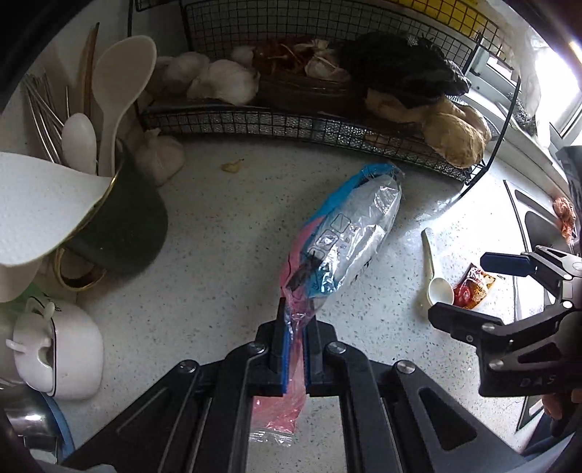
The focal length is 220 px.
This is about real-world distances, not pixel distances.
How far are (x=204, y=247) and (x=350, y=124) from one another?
169 millimetres

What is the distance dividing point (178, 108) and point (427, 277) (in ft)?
0.930

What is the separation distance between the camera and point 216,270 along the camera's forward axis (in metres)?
0.170

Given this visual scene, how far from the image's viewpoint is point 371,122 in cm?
17.9

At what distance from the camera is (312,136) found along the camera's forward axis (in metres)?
0.192

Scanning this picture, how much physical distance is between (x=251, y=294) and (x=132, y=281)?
0.378 ft

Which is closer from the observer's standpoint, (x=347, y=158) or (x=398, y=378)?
(x=398, y=378)

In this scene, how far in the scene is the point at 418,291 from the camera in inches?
6.67

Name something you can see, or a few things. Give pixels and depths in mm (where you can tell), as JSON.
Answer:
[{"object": "plastic bag", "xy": [344, 233]}, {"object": "wire rack", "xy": [291, 123]}, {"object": "utensil holder", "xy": [123, 218], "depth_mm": 121}]

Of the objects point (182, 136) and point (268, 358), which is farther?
point (182, 136)

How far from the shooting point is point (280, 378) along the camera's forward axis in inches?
2.77

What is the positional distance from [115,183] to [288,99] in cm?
15.9

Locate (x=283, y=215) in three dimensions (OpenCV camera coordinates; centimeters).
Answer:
(-1.0, -2.5, 19.2)

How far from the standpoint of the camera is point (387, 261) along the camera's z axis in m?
0.179

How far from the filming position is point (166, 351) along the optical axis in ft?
0.463

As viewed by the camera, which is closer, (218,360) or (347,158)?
(218,360)

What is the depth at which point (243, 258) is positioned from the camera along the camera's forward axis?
6.91 inches

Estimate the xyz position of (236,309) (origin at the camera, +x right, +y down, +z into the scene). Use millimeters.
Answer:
(-44, 49, 160)
